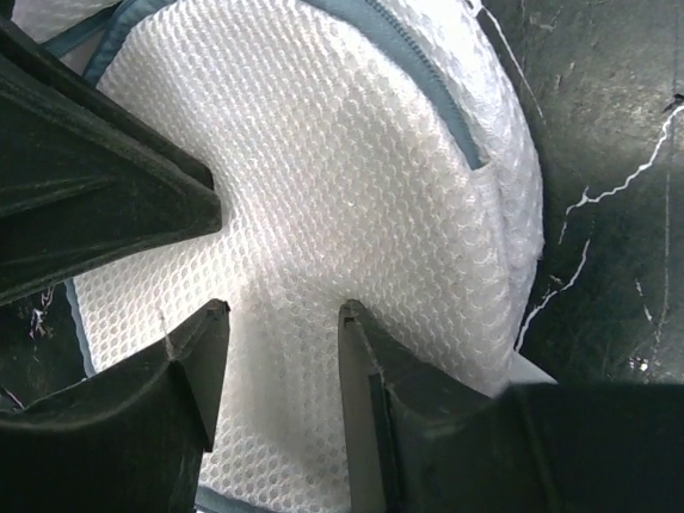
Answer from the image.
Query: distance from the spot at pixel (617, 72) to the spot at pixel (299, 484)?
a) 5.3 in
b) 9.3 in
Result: a
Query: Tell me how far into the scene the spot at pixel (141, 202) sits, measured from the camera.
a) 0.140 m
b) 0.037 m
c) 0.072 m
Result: a
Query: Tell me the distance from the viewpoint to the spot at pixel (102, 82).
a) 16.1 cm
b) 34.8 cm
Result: a
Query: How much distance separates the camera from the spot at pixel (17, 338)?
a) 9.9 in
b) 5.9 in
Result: a
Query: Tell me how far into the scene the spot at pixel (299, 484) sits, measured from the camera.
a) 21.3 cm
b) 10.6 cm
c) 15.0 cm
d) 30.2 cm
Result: c
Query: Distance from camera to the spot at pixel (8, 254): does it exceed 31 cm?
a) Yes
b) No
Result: b
